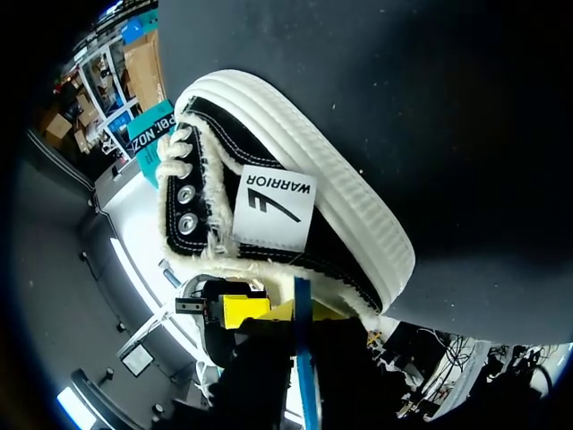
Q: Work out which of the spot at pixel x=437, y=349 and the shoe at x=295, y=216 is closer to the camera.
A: the shoe at x=295, y=216
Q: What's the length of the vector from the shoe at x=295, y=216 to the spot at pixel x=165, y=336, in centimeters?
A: 340.7 centimeters
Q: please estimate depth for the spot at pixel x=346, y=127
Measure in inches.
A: 3.3 inches
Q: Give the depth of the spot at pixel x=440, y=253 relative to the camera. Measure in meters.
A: 0.083 meters
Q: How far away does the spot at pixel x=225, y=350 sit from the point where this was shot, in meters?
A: 0.172 meters
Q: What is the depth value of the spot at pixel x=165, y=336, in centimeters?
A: 208.4 centimeters
